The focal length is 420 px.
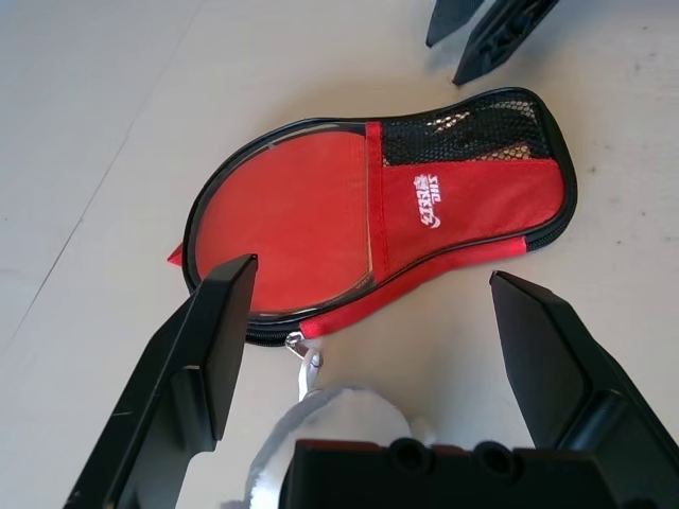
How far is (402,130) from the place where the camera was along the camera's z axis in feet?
0.986

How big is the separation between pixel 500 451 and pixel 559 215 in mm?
207

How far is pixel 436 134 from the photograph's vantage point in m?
0.288

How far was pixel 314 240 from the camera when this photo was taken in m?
0.287

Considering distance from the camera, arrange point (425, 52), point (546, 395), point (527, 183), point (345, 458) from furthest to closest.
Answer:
1. point (425, 52)
2. point (527, 183)
3. point (546, 395)
4. point (345, 458)

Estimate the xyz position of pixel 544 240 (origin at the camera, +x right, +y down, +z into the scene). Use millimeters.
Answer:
(116, -10, 236)

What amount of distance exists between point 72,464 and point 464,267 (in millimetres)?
299

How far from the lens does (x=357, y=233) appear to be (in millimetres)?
277

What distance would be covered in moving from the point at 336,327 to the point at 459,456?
0.209 meters

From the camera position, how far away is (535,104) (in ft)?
0.875

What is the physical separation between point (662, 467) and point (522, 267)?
0.636 feet

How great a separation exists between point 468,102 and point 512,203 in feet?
0.285

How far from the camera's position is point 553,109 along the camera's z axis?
0.291 metres

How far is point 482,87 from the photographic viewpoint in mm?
318

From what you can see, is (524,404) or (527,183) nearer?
(524,404)

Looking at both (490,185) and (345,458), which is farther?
(490,185)

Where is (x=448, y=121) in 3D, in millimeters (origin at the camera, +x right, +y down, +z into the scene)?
(75, -94, 288)

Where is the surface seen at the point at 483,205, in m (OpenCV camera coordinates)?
(0.087, -0.031, 0.252)

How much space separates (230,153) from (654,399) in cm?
34.4

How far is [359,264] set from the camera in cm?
26.8

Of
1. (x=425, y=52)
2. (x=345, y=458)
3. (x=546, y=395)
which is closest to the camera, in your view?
(x=345, y=458)

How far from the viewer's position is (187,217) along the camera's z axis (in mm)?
354
